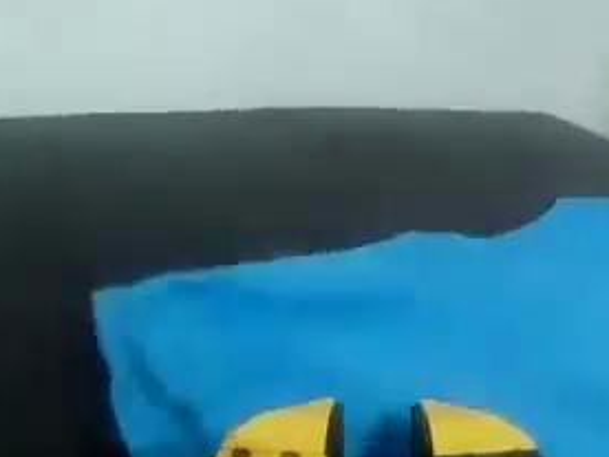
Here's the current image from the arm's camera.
Depth-wise, the spot at 162,109 or the spot at 475,73: which comes first?
The spot at 162,109.

Give me the range from the camera to the spot at 14,153.
0.340 m.

Depth check: which is nearer the camera, the spot at 444,107 or the spot at 473,272?
The spot at 473,272.

I'd like the distance from the camera to the spot at 73,367.
0.163 m.

From the camera, how far is the spot at 234,164?
0.353 m.

